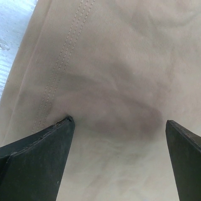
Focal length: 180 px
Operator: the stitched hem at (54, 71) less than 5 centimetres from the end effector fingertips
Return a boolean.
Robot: false
